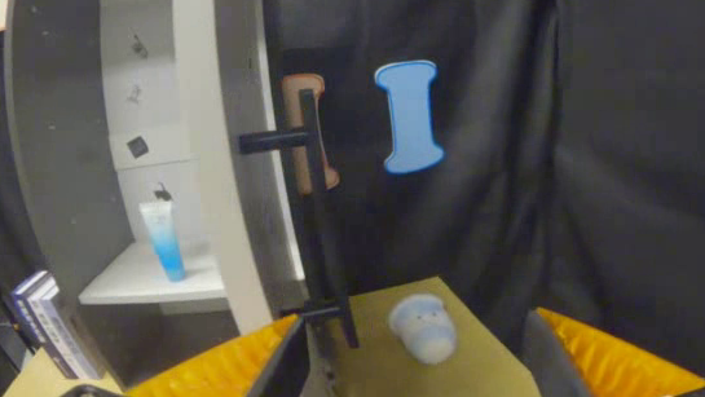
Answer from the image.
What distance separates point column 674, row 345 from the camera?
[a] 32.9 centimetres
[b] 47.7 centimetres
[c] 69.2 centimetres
[c] 69.2 centimetres
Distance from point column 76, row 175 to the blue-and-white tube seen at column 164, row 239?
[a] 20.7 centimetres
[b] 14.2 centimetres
[a] 20.7 centimetres
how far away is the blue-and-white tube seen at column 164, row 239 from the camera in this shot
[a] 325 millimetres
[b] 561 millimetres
[b] 561 millimetres
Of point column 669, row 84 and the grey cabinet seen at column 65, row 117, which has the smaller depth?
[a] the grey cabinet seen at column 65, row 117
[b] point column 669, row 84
[a] the grey cabinet seen at column 65, row 117
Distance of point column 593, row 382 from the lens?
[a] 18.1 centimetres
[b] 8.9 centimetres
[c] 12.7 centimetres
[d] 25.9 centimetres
[b] 8.9 centimetres
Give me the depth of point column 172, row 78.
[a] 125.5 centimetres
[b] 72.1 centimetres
[b] 72.1 centimetres
